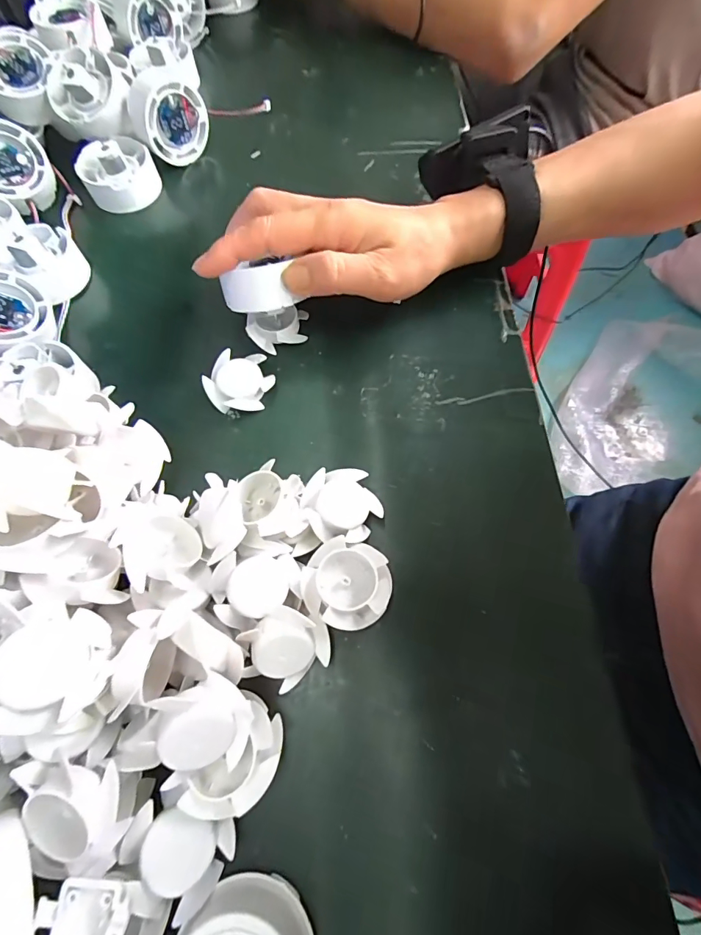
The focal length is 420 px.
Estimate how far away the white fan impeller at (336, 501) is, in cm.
22.1
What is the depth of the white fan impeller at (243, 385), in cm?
25.9
